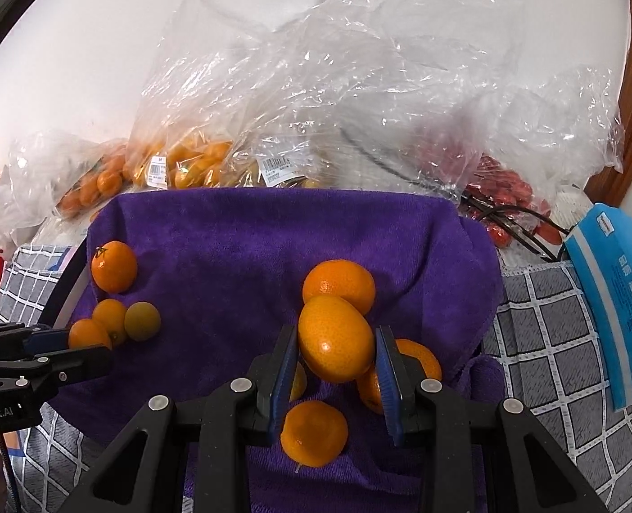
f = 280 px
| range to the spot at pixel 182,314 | 17 cm |
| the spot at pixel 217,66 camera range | 23 cm |
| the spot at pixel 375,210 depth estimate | 19 cm |
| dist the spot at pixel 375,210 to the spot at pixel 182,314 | 15 cm |
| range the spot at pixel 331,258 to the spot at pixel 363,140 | 9 cm |
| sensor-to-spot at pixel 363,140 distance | 20 cm |
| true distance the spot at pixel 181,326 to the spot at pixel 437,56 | 24 cm |
